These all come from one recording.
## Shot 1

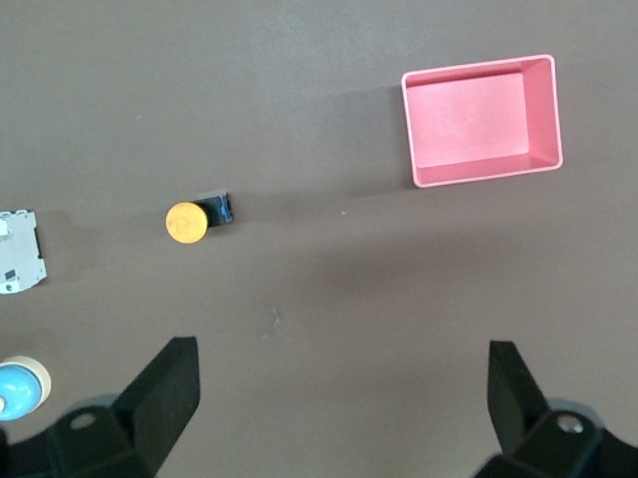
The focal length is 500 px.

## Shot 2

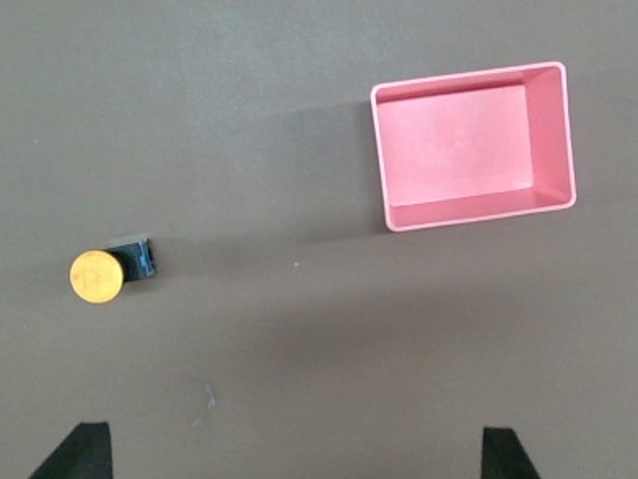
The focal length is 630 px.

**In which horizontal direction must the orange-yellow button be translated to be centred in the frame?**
right

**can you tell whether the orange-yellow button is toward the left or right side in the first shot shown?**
left

